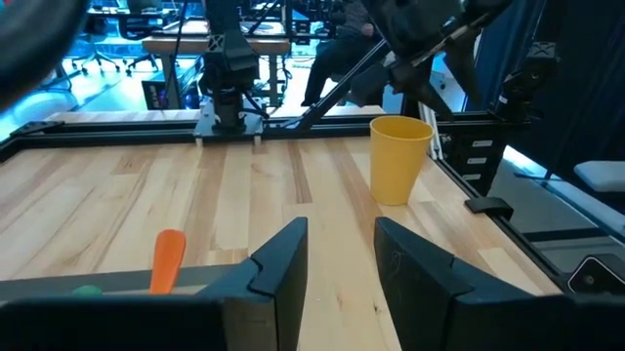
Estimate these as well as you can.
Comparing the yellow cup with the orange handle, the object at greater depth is the yellow cup.
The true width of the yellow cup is 67 mm.
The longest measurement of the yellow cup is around 121 mm.
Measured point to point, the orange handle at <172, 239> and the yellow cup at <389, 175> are 284 mm apart.
